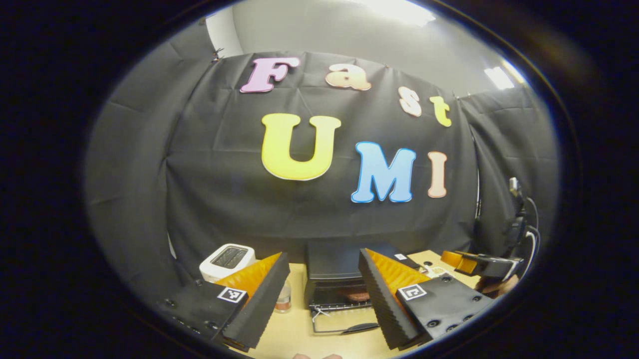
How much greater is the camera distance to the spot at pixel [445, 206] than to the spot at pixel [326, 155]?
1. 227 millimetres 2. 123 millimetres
2. 123 millimetres
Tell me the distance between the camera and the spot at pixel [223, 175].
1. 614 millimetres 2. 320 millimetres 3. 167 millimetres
1. 614 millimetres
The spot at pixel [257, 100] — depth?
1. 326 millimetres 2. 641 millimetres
2. 641 millimetres
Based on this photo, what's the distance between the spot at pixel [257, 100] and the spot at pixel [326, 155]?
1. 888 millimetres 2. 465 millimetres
2. 465 millimetres
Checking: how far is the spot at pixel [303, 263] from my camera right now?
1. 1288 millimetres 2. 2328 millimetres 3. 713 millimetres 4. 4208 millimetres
3. 713 millimetres
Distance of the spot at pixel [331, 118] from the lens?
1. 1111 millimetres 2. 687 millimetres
2. 687 millimetres
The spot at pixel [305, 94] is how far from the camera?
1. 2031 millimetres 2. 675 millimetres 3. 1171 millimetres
2. 675 millimetres
